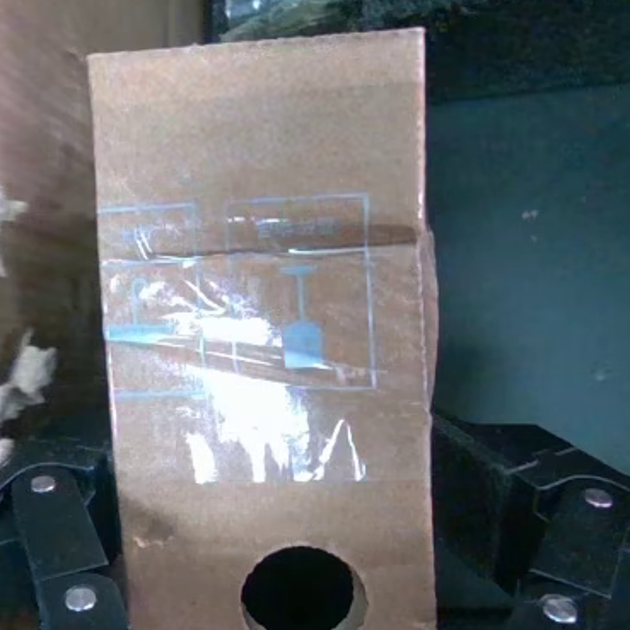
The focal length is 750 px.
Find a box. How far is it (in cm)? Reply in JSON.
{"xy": [262, 292], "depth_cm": 12.7}
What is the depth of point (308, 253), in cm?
12.5
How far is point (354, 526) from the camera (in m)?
0.128
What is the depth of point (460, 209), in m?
0.314
